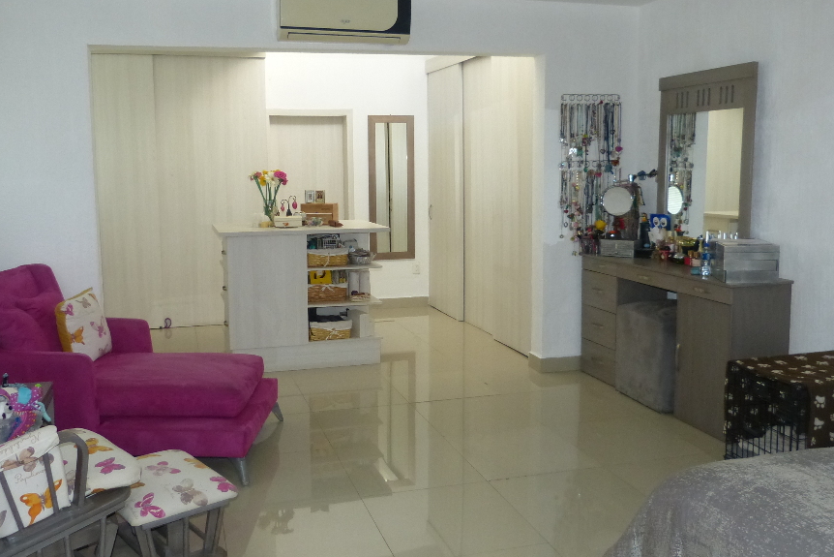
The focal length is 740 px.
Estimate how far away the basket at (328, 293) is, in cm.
562.5
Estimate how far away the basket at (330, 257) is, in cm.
559.0
